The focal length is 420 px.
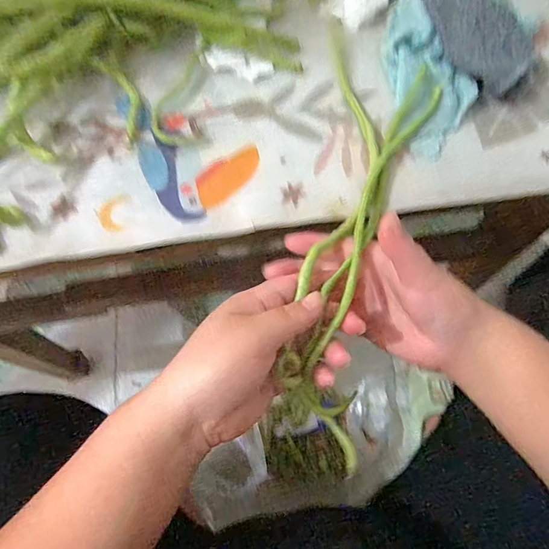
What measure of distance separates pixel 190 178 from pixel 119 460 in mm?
207

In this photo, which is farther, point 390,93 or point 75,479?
point 390,93

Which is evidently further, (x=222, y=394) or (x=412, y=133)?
(x=412, y=133)

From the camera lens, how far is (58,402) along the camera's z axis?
429 millimetres

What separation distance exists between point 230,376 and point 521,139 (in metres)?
0.30

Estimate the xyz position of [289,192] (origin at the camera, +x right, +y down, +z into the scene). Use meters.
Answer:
(0.011, -0.063, 0.326)

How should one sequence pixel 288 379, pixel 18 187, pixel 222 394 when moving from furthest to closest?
1. pixel 18 187
2. pixel 288 379
3. pixel 222 394

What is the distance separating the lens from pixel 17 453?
1.285ft

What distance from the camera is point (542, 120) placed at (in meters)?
0.35

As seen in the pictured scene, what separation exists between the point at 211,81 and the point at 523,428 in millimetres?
360

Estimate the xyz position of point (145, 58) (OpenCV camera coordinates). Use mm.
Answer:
(-115, -191, 372)

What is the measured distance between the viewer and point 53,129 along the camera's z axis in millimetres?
357

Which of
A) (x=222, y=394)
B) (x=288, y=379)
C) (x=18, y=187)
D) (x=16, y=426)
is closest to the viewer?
(x=222, y=394)

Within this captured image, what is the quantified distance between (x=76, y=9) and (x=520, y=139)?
1.264 ft

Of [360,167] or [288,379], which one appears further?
[360,167]

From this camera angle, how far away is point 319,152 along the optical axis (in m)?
0.34

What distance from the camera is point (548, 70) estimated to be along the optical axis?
1.202ft

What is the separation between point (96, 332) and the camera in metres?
0.80

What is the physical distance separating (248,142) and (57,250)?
0.17 meters

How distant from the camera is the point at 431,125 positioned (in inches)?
13.45

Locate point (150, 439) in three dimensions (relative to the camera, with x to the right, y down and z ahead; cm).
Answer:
(-6.4, 8.5, 21.8)

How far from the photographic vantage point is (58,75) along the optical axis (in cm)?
34.3
